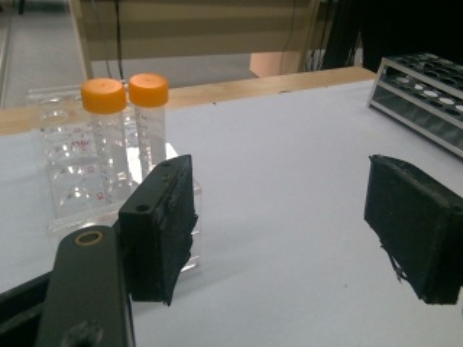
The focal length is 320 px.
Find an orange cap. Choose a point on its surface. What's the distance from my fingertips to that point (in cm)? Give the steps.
Where the fingertips would meet: pixel (276, 179), depth ≈ 11.2 cm
Orange cap: pixel (148, 83), depth ≈ 16.6 cm
Ahead = object depth - fingertip depth = 16.6 - 11.2 = 5.4 cm
Right of the fingertips ≈ -6.3 cm
Down from the fingertips ≈ -5.0 cm
Straight-line distance = sqrt(ahead^2 + right^2 + down^2) = sqrt(5.4^2 + (-6.3)^2 + (-5.0)^2) = 9.7 cm
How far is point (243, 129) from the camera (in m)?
0.376
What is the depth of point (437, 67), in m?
0.416
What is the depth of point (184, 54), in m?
1.513
